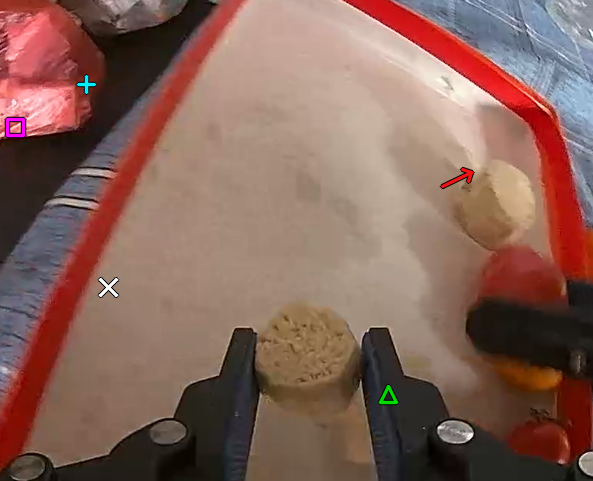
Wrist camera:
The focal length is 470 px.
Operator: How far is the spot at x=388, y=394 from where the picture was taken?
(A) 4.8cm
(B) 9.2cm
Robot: B
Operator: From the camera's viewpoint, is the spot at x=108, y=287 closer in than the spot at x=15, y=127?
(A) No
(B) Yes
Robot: B
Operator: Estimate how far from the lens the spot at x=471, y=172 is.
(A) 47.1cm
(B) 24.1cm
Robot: B
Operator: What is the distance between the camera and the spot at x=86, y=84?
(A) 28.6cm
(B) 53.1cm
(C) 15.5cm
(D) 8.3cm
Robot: B
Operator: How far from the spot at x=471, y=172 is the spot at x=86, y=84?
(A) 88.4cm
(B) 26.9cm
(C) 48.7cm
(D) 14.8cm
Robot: C
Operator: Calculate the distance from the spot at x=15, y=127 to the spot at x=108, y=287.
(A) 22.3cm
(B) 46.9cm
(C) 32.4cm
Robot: B
